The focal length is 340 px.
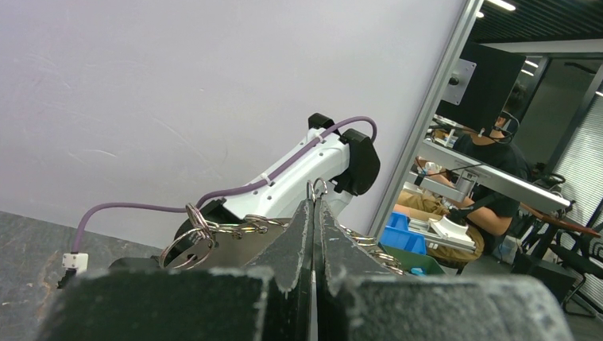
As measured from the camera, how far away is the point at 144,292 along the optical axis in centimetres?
3.4

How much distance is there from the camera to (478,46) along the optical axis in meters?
0.844

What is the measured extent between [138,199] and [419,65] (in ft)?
2.341

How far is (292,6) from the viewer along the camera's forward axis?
0.710 meters

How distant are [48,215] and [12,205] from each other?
7.6 centimetres

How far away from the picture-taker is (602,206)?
350.4 cm

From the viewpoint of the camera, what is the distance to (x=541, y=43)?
178.28 inches

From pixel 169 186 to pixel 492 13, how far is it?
5.077 metres

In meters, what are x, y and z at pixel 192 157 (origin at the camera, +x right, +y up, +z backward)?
(-0.247, 0.029, -0.794)

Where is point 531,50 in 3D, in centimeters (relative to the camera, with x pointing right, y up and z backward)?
(326.8, 171.1, -465.4)

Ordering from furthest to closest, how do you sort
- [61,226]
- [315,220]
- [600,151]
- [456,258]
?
1. [600,151]
2. [456,258]
3. [61,226]
4. [315,220]

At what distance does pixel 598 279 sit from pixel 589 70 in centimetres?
251.8

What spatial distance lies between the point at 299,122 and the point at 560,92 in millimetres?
4890

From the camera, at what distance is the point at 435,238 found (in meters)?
1.351

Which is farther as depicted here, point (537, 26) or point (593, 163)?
point (537, 26)

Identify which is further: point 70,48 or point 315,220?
point 70,48

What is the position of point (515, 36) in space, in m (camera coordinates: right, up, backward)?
(3.127, 1.957, -4.796)

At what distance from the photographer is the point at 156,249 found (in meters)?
0.800

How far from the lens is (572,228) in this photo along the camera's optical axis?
105.34 inches

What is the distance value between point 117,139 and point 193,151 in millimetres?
164

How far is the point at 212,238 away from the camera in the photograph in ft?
1.188

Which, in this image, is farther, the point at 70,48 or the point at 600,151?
the point at 600,151

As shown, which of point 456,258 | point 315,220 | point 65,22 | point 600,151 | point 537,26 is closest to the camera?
point 315,220
